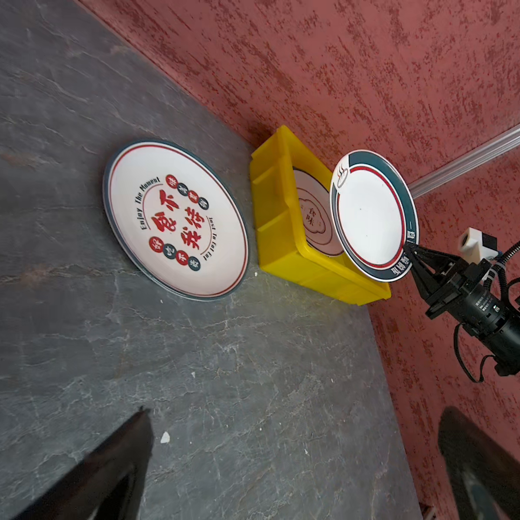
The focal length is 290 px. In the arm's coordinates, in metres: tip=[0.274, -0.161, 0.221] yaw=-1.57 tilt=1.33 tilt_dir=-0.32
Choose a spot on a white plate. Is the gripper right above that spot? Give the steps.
White plate: at (176, 222)
Where the gripper would land: (36, 480)
Offset right in the image ≈ 0.025 m
Offset up in the image ≈ 0.245 m
Image right, in the arm's axes = (cos(yaw), sin(yaw)) = (cos(-1.57), sin(-1.57)) = (0.001, -1.000)
Image up, in the arm's axes = (-sin(yaw), cos(yaw)) = (1.000, 0.001)
Move = offset right × image right + offset up × image up = 0.025 × (0.001, -1.000) + 0.245 × (1.000, 0.001) = (0.245, -0.025) m
Goal = tip + move = (0.274, -0.161) + (0.245, -0.025) = (0.519, -0.186) m
Distance to move = √(0.245² + (-0.025)²) = 0.246 m
Lined up (within 0.02 m)? 0.246 ≥ 0.02, so no
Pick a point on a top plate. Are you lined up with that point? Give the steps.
Top plate: at (372, 204)
Where the gripper would land: (36, 480)
Offset right in the image ≈ 0.216 m
Offset up in the image ≈ 0.321 m
Image right, in the arm's axes = (cos(yaw), sin(yaw)) = (cos(-1.57), sin(-1.57)) = (0.001, -1.000)
Image up, in the arm's axes = (-sin(yaw), cos(yaw)) = (1.000, 0.001)
Move = offset right × image right + offset up × image up = 0.216 × (0.001, -1.000) + 0.321 × (1.000, 0.001) = (0.321, -0.216) m
Goal = tip + move = (0.274, -0.161) + (0.321, -0.216) = (0.595, -0.377) m
Distance to move = √(0.321² + (-0.216)²) = 0.387 m
Lined up (within 0.02 m)? 0.387 ≥ 0.02, so no
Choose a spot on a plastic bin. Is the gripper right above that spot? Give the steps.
Plastic bin: at (288, 258)
Where the gripper would land: (36, 480)
Offset right in the image ≈ 0.179 m
Offset up in the image ≈ 0.265 m
Image right, in the arm's axes = (cos(yaw), sin(yaw)) = (cos(-1.57), sin(-1.57)) = (0.001, -1.000)
Image up, in the arm's axes = (-sin(yaw), cos(yaw)) = (1.000, 0.001)
Move = offset right × image right + offset up × image up = 0.179 × (0.001, -1.000) + 0.265 × (1.000, 0.001) = (0.265, -0.179) m
Goal = tip + move = (0.274, -0.161) + (0.265, -0.179) = (0.539, -0.340) m
Distance to move = √(0.265² + (-0.179)²) = 0.320 m
Lined up (within 0.02 m)? 0.320 ≥ 0.02, so no
